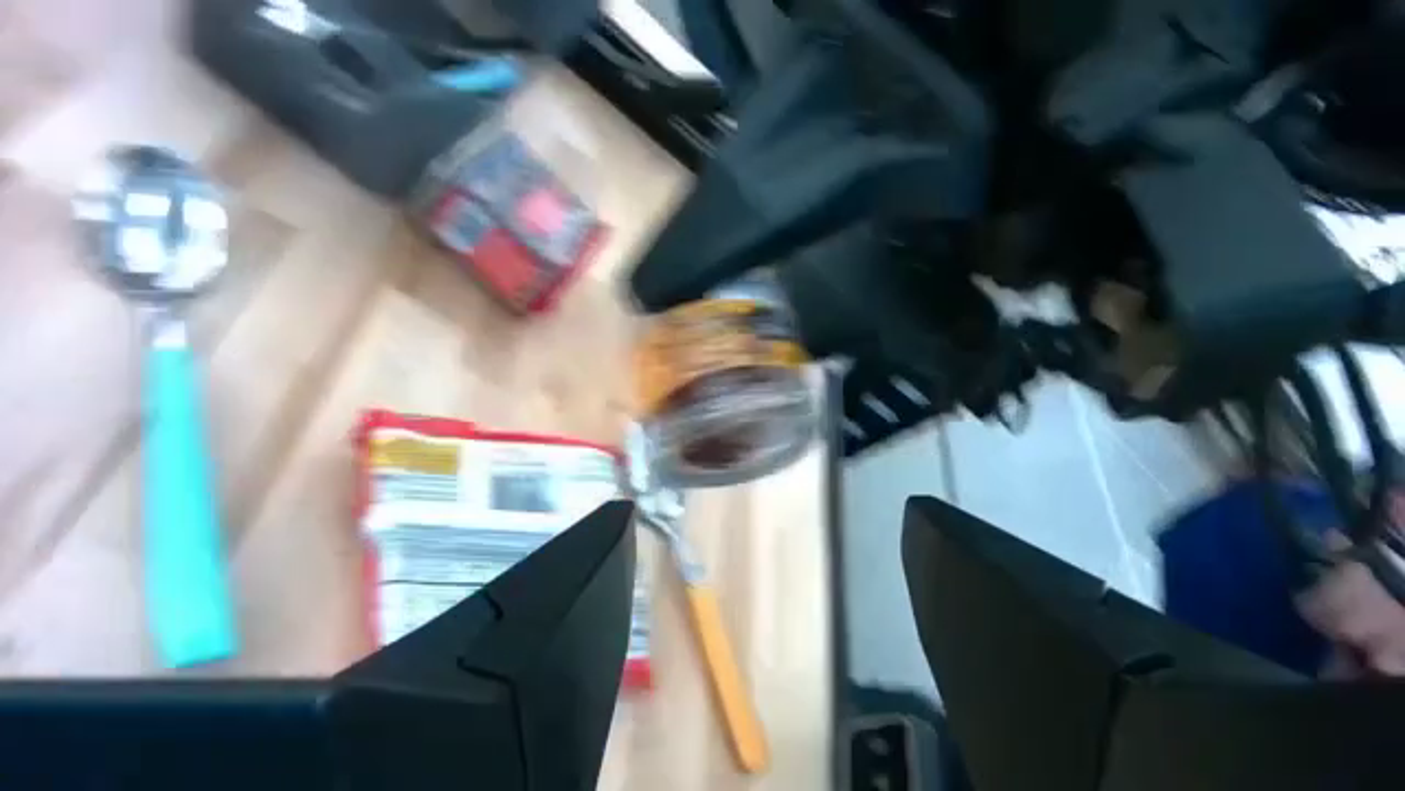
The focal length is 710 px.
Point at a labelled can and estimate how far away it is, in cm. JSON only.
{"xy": [725, 396], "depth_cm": 14.8}
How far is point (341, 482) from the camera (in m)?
0.281
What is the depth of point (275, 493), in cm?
26.1
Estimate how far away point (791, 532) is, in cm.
46.6
